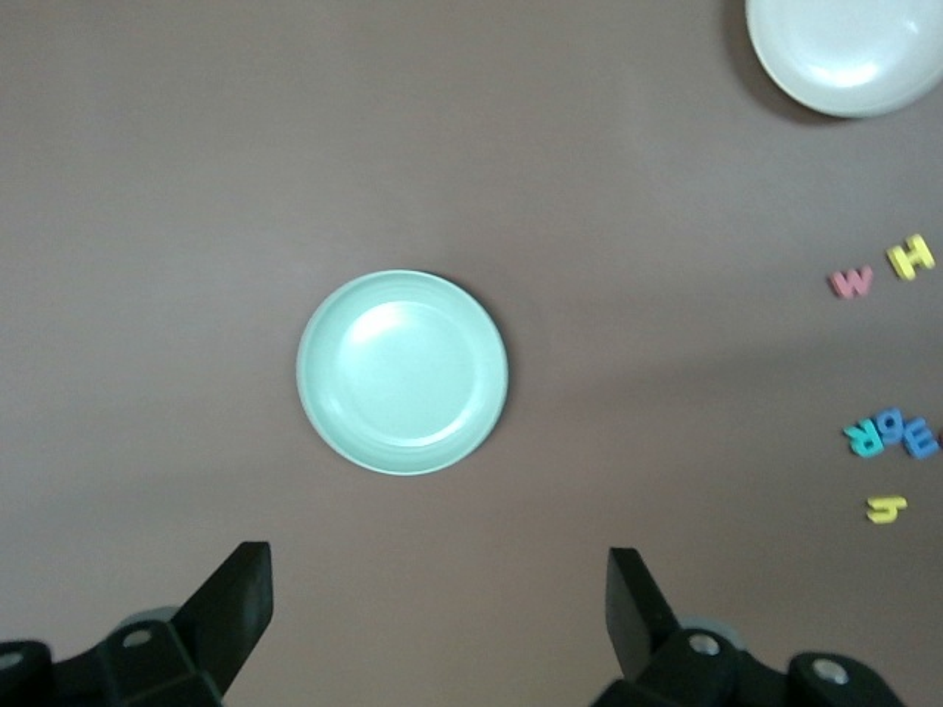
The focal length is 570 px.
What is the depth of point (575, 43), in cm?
53.0
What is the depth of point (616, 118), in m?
0.538
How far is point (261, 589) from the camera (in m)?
0.145
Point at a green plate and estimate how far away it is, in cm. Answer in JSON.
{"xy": [401, 370], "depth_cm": 56.7}
